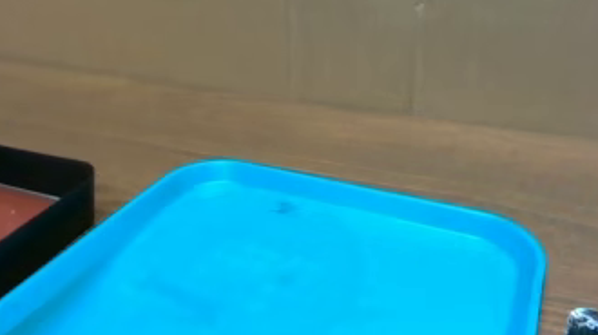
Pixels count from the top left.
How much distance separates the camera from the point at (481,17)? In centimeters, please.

roughly 56.7 cm

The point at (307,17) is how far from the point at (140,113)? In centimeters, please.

roughly 22.1 cm

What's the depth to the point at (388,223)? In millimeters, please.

roughly 448 mm

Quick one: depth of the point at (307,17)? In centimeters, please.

roughly 64.5 cm

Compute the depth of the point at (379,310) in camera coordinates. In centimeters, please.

roughly 36.8 cm

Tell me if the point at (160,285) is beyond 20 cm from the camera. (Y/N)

Y

